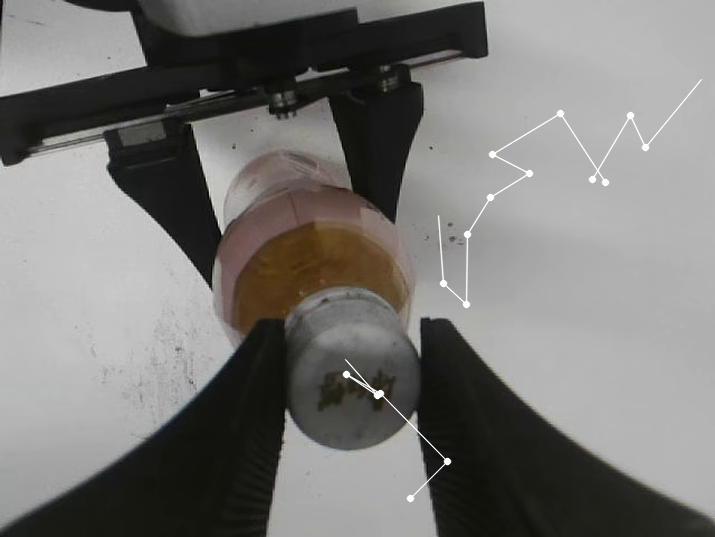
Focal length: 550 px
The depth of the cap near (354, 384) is 4.5 inches.
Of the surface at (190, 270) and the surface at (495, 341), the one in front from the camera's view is the surface at (190, 270).
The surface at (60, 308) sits 12.3 inches from the camera.
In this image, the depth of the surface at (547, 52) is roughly 13.0 inches.
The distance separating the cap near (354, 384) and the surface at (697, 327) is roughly 14.9 inches.
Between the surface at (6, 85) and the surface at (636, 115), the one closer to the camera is the surface at (6, 85).
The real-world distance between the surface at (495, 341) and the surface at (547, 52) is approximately 7.3 inches.
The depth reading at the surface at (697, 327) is 15.8 inches.
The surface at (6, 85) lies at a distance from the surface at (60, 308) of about 4.8 inches.
